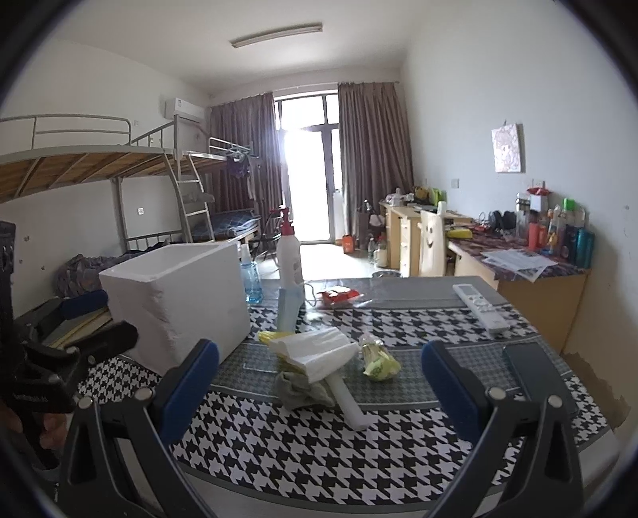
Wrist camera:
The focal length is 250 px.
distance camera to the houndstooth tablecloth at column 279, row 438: 208 mm.
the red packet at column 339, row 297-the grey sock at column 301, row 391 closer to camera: The grey sock.
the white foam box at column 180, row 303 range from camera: 253 mm.
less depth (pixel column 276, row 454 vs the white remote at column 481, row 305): Pixel column 276, row 454.
